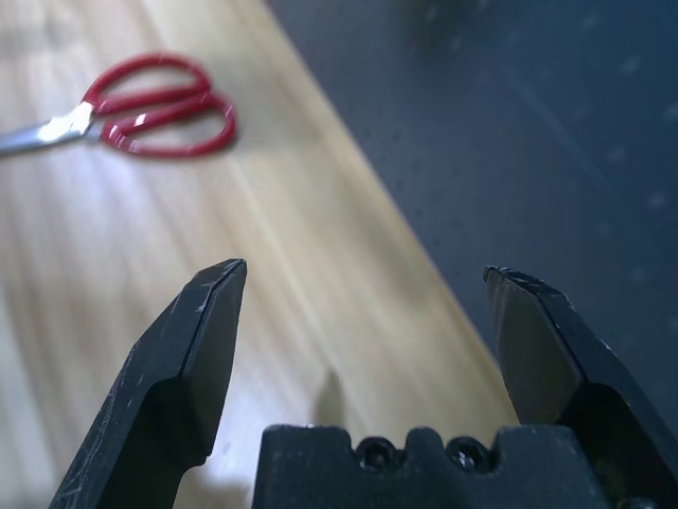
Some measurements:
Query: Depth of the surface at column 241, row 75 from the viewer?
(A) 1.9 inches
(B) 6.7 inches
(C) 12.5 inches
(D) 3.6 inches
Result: C
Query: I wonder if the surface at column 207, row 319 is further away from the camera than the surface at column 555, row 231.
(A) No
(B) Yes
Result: A
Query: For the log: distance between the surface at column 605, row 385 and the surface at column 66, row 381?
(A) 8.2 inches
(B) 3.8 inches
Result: A
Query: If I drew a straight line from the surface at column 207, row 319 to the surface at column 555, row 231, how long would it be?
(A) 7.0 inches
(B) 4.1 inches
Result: A
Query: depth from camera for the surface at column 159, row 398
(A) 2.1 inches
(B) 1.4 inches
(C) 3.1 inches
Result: C
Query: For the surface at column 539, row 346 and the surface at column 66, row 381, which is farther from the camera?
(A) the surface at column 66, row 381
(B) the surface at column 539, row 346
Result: A
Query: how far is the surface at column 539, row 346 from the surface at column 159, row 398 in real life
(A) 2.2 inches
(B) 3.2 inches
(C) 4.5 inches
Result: B
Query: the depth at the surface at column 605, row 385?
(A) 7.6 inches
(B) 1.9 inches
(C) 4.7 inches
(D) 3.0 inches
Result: D
